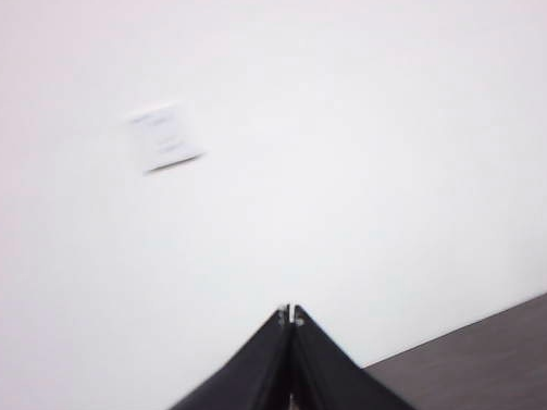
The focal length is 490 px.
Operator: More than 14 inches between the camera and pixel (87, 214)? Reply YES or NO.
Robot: YES
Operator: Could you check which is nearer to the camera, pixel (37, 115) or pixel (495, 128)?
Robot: pixel (37, 115)
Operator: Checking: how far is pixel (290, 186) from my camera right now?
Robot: 34.0 inches
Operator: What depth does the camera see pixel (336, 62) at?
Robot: 33.9 inches
